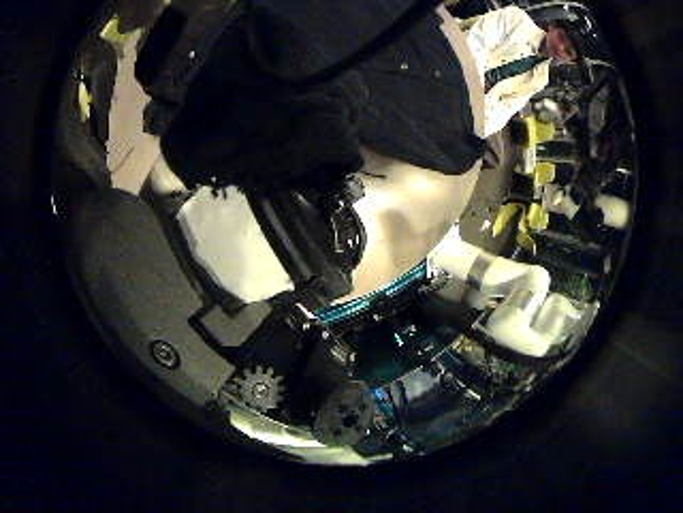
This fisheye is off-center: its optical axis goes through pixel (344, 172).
What's the camera depth reading for point (x=398, y=73)?
233 millimeters.

I'd like the distance from the camera to point (x=400, y=50).
231 millimeters.

Say which is more distant from the camera: point (x=380, y=71) or point (x=400, y=259).
Point (x=400, y=259).

